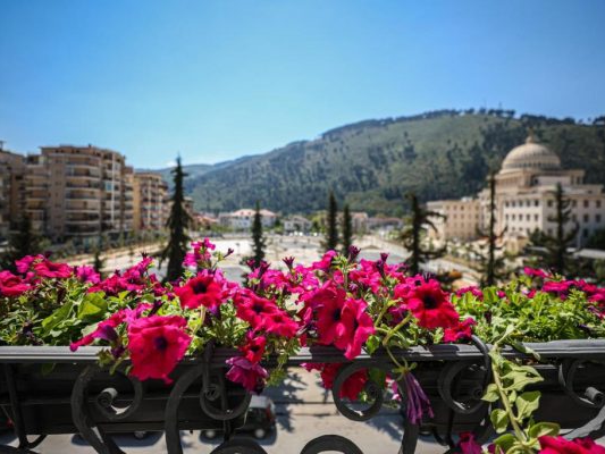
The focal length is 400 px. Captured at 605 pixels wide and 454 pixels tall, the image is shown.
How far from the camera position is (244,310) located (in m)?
1.39

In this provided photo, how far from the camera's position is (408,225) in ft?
81.1

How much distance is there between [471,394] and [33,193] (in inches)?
3185

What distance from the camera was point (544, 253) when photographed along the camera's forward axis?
3014 centimetres

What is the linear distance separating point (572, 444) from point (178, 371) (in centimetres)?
125

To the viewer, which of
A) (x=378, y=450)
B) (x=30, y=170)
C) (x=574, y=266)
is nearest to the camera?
(x=378, y=450)

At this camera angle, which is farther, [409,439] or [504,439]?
[409,439]

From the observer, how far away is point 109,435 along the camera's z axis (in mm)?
1564

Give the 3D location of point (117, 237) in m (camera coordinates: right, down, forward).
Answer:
(-36.50, 2.17, 77.88)

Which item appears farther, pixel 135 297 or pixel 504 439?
pixel 135 297

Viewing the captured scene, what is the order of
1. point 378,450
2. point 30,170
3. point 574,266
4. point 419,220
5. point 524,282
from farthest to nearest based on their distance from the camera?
1. point 30,170
2. point 574,266
3. point 419,220
4. point 378,450
5. point 524,282

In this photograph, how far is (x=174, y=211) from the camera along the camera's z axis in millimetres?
22692

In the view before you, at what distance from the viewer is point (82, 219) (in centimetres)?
6875

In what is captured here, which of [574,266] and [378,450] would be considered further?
[574,266]

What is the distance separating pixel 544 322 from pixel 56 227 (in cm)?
7876

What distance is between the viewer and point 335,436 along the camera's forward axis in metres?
1.47

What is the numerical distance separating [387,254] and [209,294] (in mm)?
845

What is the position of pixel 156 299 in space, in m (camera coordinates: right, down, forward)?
(-0.64, 0.32, 1.73)

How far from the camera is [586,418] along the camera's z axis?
5.65ft

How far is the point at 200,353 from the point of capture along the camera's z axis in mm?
1411

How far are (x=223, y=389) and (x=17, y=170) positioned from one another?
90.8m

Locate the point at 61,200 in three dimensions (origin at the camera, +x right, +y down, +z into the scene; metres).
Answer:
(-41.08, -4.52, 67.38)

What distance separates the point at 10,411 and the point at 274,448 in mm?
8505
